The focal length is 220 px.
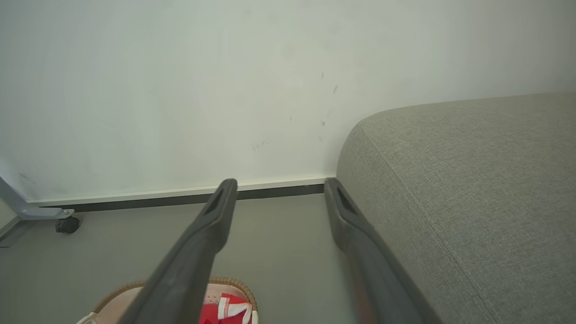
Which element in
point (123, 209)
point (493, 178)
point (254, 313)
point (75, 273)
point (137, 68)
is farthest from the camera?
point (123, 209)

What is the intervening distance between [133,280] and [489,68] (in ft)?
3.457

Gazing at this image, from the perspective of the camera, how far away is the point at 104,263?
60.1 centimetres

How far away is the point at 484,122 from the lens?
32.1 centimetres

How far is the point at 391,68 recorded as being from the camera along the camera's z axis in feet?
1.693

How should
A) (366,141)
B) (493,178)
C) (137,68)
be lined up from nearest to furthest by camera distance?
1. (493,178)
2. (366,141)
3. (137,68)

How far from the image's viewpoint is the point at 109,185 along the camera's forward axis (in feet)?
2.325

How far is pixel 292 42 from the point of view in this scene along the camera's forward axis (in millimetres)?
484

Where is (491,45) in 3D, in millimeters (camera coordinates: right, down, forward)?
(475, -316, 482)

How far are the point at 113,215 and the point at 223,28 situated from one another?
0.720 m

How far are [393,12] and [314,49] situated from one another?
0.586 ft

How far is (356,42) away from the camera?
1.587 ft

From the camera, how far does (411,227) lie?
25.3cm

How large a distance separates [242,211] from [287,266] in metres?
0.248

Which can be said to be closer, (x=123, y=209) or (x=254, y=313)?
(x=254, y=313)

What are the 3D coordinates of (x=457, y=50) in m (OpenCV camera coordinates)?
(0.395, -0.305, 0.491)

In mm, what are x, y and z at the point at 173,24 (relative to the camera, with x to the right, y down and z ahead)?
(-251, -339, 458)

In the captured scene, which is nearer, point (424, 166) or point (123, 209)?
point (424, 166)

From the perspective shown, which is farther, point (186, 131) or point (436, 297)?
point (186, 131)

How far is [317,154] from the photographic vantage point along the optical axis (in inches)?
25.80

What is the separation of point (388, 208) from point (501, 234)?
0.394 ft

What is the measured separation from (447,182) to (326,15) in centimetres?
42.2

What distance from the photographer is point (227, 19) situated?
45.5cm
